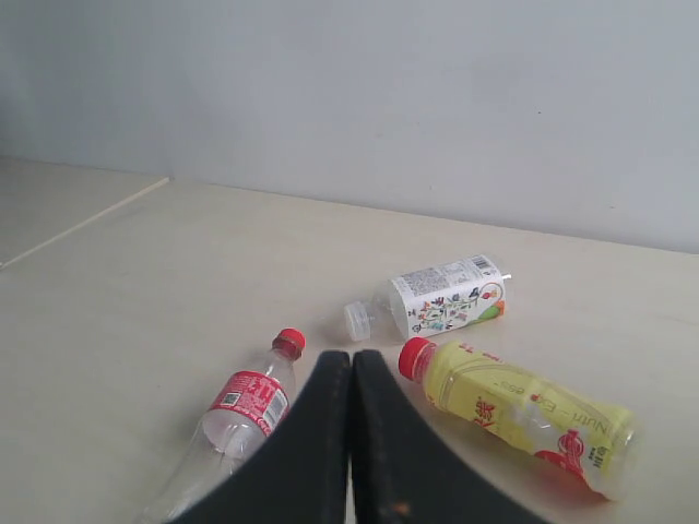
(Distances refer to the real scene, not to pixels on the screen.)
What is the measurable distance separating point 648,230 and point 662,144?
0.385 ft

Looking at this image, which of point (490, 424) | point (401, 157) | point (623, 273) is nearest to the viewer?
point (490, 424)

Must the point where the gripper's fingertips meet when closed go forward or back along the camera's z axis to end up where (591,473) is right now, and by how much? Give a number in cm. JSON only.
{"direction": "forward", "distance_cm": 26.3}

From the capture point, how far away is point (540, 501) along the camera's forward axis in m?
0.413

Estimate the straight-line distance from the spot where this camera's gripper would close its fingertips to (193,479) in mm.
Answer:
372

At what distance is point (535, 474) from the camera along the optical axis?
43.2 cm

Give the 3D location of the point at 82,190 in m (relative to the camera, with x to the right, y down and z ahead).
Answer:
(-0.558, -0.106, 1.143)

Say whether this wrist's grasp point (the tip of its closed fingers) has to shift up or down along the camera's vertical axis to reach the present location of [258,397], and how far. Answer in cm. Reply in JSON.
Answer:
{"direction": "down", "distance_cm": 10.2}

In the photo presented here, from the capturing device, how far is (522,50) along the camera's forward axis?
65.6 centimetres

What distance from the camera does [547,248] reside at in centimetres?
71.6

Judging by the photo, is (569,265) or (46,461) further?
(569,265)

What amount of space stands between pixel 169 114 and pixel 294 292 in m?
0.527

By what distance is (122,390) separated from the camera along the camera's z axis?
0.585 metres

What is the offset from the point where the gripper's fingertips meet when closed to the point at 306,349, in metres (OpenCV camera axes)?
(-0.047, 0.089, 0.482)

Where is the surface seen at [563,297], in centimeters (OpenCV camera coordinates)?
(24.8, 6.5, 62.2)

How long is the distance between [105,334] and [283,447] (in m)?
0.672

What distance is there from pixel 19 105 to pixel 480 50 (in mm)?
1132

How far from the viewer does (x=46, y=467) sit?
19.90 inches

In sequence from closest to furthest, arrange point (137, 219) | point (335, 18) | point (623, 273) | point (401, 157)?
point (623, 273) → point (335, 18) → point (401, 157) → point (137, 219)

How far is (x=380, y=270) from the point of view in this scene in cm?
72.7

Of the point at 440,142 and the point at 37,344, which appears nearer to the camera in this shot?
the point at 37,344

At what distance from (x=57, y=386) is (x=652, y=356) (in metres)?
0.623

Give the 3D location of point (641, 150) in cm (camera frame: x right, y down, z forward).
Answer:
(35.1, -10.8, 64.8)

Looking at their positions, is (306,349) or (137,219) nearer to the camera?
(306,349)

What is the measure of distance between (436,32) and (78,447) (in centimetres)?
62.3

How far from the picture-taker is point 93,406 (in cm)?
56.9

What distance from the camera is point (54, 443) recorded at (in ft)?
1.738
